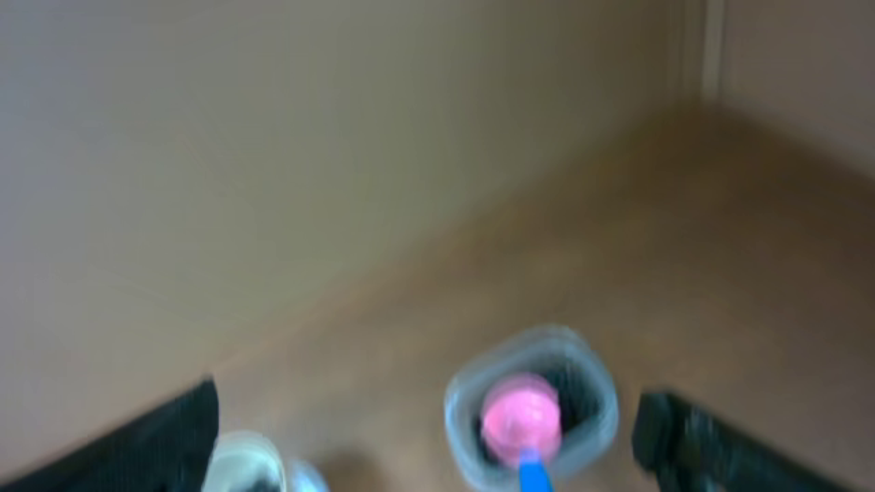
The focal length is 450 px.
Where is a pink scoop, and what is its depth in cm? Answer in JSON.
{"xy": [521, 405], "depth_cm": 43.9}
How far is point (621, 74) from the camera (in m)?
0.642
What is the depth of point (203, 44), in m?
0.453
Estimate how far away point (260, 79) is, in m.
0.492
